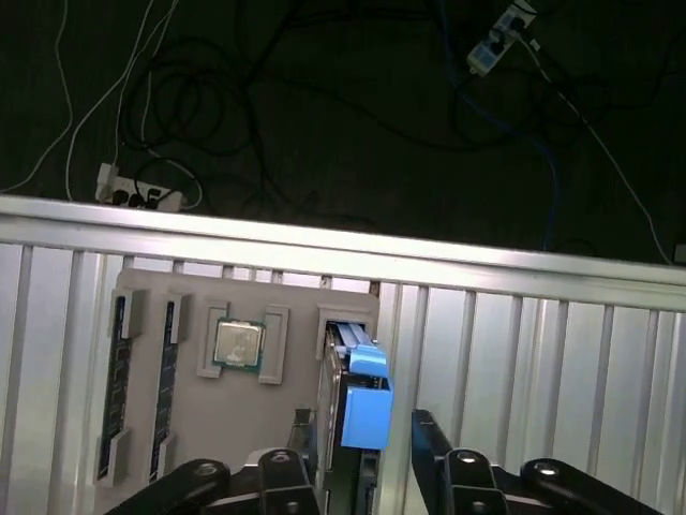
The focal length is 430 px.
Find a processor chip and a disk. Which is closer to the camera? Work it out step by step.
Processor chip: at (237, 344), depth ≈ 32.2 cm
Disk: at (362, 401), depth ≈ 18.6 cm
Compare the depths: 18.6 < 32.2
Closer to the camera: disk
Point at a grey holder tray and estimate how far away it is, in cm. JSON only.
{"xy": [194, 302], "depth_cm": 32.9}
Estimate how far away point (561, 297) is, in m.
0.35
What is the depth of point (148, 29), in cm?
116.1
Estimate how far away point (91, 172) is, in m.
1.17
